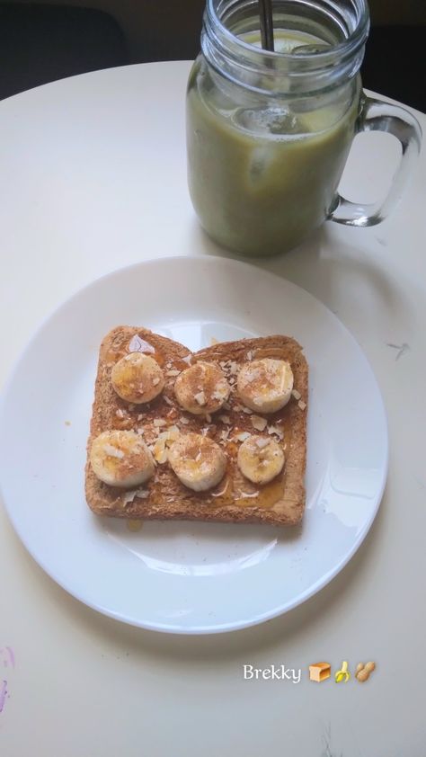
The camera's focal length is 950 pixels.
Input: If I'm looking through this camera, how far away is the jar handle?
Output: ~49.4 cm
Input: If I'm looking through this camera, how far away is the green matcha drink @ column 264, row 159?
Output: ~45.9 cm
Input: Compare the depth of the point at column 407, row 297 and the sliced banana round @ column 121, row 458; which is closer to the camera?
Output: The sliced banana round @ column 121, row 458
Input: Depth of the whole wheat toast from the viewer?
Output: ~48.3 cm
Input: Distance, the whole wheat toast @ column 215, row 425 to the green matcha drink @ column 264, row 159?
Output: ~13.4 cm
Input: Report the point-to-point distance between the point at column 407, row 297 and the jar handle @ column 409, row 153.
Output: ~8.4 cm
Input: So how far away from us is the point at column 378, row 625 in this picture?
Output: ~45.8 cm
